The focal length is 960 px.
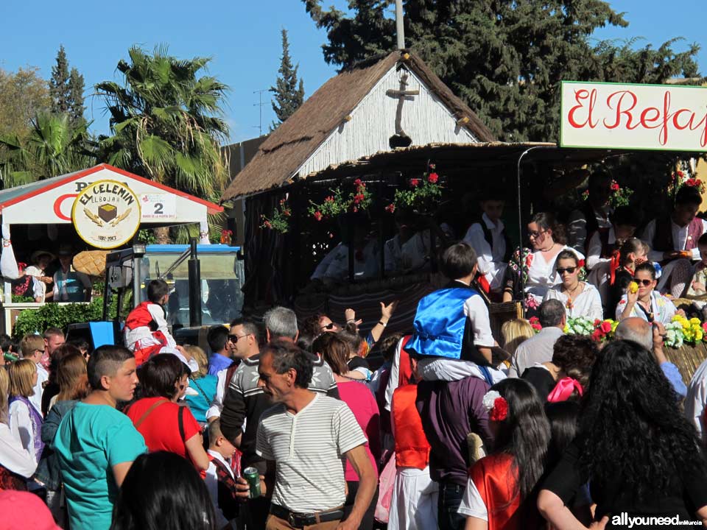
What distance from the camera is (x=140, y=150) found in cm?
2845

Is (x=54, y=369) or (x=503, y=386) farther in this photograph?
(x=54, y=369)

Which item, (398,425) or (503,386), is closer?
(503,386)

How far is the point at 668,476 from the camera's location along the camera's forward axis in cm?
353

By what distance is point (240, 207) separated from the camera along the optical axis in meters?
42.1

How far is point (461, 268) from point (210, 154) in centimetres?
2498

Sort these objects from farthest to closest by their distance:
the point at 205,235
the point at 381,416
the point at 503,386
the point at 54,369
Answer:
the point at 205,235 > the point at 54,369 > the point at 381,416 > the point at 503,386

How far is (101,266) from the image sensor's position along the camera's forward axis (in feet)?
65.2

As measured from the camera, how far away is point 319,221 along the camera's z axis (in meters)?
12.9

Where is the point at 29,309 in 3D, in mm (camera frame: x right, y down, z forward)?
(-7181, 989, 21297)

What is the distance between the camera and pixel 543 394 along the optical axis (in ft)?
18.5

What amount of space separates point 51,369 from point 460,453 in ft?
14.7

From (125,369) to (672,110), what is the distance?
5.48 meters

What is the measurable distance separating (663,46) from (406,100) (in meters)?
6.83

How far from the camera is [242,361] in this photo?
5.87 metres

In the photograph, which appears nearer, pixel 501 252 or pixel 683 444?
pixel 683 444

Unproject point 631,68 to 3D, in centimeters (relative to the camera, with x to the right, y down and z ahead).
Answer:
(681, -480, 2350)

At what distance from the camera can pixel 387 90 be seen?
25781 mm

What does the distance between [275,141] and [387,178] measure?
482 inches

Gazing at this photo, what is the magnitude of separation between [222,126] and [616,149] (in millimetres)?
23682

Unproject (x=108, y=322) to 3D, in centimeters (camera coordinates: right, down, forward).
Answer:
(-383, 89, 1502)

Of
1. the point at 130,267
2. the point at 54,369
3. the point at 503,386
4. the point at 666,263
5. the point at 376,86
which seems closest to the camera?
the point at 503,386

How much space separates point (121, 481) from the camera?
4.49 m
